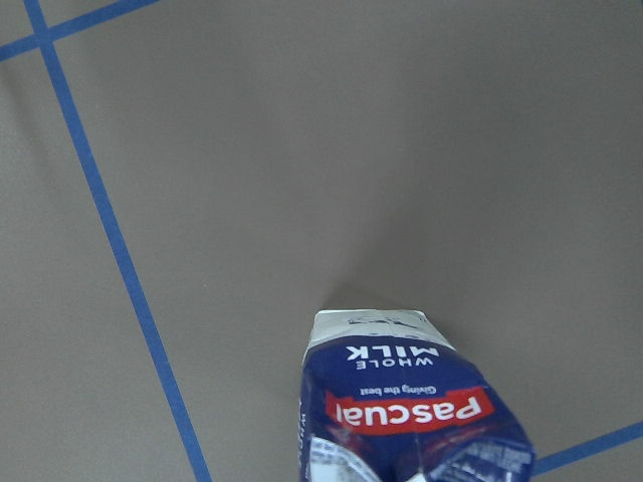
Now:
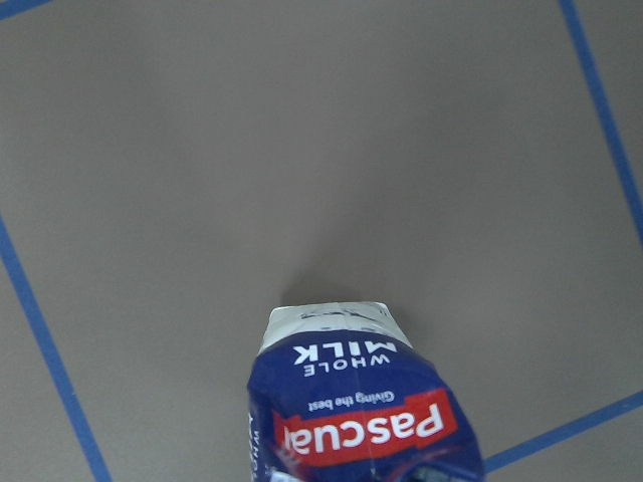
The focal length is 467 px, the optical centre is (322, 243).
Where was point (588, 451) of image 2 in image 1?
out of view
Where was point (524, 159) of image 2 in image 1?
[609, 148]
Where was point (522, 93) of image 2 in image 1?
[608, 84]
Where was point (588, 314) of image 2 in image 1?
out of view
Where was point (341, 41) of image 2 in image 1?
[428, 33]
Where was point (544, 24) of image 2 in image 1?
[630, 17]
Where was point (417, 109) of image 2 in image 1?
[502, 99]
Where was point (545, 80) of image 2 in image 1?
[631, 71]
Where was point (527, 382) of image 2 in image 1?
[609, 372]
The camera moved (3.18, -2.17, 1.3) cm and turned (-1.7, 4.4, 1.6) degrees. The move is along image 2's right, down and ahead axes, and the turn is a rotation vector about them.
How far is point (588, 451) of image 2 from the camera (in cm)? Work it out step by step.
Same point in image 1: out of view, so can't triangulate
Estimated depth ~ 32.5 cm
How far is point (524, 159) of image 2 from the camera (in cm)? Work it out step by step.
Same point in image 1: (609, 148)
Lens distortion: small
With the camera's turn undone = (609, 148) rotated by (1.7, -4.4, -1.6) degrees = (561, 131)
Parallax in x = 561 - 524 = 37 px
Pixels from centre = 561 - 322 = 239 px
Depth = (focal length * move right - pixels from centre * move ahead) / parallax = (467 * 3.18 - 239 * 1.3) / 37 = (1485.06 - 310.7) / 37 = 1174.36 / 37 = 31.7 cm
